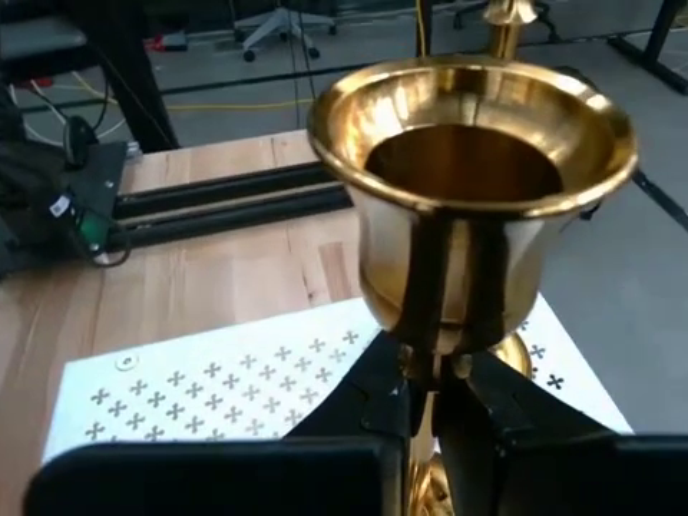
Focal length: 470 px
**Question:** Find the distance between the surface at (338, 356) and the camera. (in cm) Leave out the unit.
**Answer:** 20.7

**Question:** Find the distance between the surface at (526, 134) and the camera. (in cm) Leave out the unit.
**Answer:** 8.4

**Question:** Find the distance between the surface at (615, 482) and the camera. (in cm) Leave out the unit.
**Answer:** 3.5

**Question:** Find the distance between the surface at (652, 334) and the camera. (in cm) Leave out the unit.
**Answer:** 142.7

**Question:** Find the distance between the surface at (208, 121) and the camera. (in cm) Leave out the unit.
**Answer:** 257.1

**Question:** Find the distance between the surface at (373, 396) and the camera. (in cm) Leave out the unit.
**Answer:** 6.8

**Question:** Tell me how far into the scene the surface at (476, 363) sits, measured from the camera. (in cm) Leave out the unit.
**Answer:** 7.9

